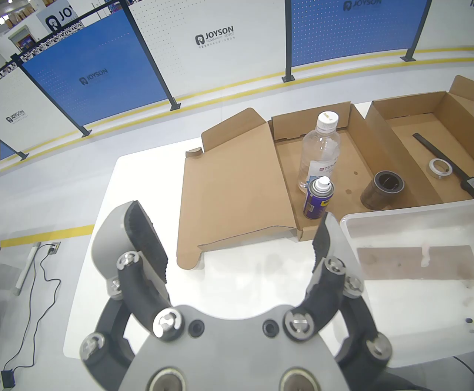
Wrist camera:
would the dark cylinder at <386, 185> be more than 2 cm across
yes
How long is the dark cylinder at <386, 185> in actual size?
Looks like 8.1 cm.
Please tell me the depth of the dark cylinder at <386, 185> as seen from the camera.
About 32.9 cm from the camera.
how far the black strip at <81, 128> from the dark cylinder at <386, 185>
Roughly 357.1 cm.
